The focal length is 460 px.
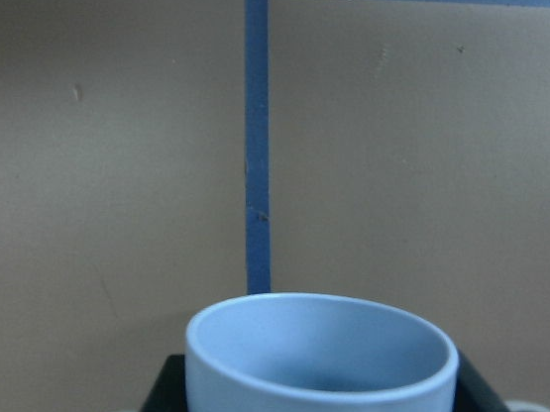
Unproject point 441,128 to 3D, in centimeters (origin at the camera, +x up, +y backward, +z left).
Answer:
(3.5, -20.8, -7.5)

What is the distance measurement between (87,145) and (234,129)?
0.061 meters

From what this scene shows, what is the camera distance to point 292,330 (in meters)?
0.167

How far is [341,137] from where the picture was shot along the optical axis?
203mm

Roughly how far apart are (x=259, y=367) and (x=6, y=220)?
0.120 metres

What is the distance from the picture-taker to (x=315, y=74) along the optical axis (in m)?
0.202

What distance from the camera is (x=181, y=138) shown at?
19.6cm

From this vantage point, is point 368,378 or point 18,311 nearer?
point 368,378

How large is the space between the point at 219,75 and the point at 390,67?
7.7 cm

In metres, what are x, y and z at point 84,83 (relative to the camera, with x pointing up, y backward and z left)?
(0.051, -0.192, 0.080)

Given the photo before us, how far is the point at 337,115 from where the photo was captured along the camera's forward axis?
0.666 ft

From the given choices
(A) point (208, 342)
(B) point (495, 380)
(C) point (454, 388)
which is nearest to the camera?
(C) point (454, 388)

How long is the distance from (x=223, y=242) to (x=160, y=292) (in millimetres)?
34

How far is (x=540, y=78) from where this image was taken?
21.3 cm

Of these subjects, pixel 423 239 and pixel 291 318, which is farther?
pixel 423 239

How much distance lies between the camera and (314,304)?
0.176 metres

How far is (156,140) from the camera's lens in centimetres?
19.5

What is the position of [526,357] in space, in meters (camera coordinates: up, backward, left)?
(-0.069, -0.210, -0.115)

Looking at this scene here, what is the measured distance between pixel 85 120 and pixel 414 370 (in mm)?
161

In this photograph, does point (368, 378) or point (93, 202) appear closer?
point (368, 378)

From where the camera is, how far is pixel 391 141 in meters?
0.205

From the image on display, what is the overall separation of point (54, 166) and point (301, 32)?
0.120 metres

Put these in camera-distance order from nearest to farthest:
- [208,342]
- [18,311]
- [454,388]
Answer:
[454,388], [208,342], [18,311]
